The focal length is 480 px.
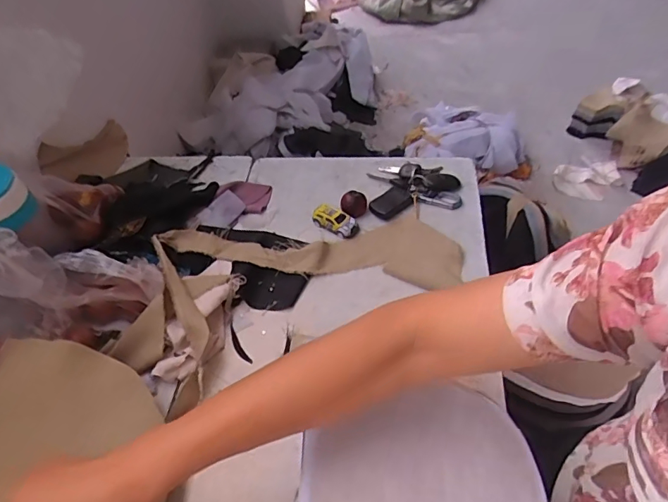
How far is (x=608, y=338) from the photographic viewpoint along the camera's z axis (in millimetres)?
267

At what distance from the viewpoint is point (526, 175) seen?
125.9cm

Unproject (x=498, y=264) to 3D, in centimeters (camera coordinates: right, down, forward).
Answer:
(34.7, 2.8, 102.0)

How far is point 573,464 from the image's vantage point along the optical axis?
513 mm

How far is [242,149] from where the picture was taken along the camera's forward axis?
1.390 meters

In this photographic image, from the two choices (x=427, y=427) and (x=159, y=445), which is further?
(x=427, y=427)

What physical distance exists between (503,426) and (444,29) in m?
1.783

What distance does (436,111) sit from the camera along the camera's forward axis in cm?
139.3

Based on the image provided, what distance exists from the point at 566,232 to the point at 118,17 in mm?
1280

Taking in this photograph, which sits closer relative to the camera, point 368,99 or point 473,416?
point 473,416

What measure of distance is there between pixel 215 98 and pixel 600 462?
1285 millimetres

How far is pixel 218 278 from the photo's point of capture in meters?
0.577

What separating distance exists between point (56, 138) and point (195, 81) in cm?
46.2

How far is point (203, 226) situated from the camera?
2.119ft

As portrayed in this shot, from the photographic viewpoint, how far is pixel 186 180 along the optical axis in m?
0.734

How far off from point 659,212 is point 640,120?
1186mm

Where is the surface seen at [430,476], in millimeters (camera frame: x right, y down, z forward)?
(73, 170, 365)

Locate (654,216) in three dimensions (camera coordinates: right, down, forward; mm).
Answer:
(169, -18, 254)

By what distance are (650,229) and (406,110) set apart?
1.400 metres

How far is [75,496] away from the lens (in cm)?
30.1

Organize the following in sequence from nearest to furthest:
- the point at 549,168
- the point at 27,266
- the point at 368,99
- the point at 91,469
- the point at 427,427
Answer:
the point at 91,469 → the point at 427,427 → the point at 27,266 → the point at 549,168 → the point at 368,99

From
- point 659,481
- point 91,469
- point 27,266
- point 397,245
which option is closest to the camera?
point 659,481

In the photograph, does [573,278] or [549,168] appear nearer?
[573,278]
